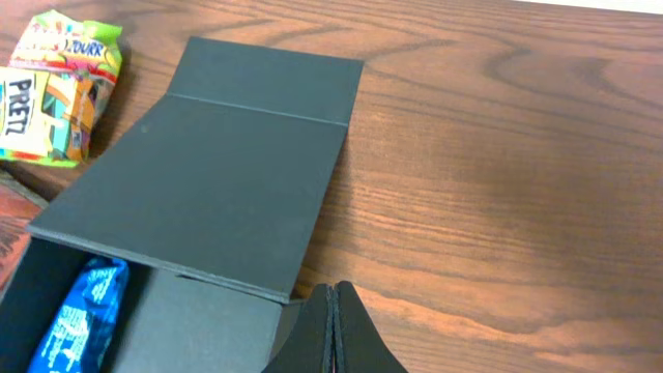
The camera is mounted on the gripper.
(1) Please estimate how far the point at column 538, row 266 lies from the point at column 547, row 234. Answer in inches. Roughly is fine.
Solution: 1 in.
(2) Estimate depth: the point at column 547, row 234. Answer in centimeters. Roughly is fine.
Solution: 29 cm.
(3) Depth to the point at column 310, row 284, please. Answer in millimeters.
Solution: 291 mm.
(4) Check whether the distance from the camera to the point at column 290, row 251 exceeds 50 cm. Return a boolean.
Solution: False
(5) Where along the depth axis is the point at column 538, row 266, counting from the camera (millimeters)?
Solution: 280 mm.
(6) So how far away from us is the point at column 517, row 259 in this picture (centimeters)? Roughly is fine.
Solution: 28 cm.
